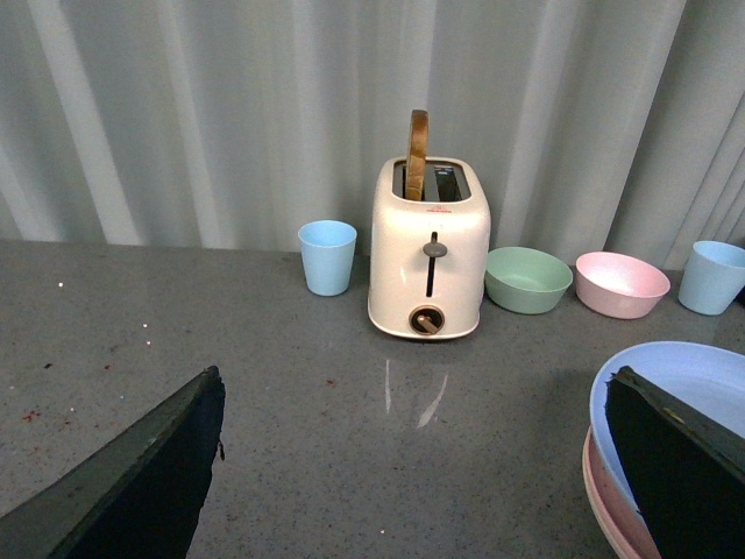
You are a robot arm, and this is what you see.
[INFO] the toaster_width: 12.5cm
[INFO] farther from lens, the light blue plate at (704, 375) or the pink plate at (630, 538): The light blue plate
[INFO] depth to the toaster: 47.8cm
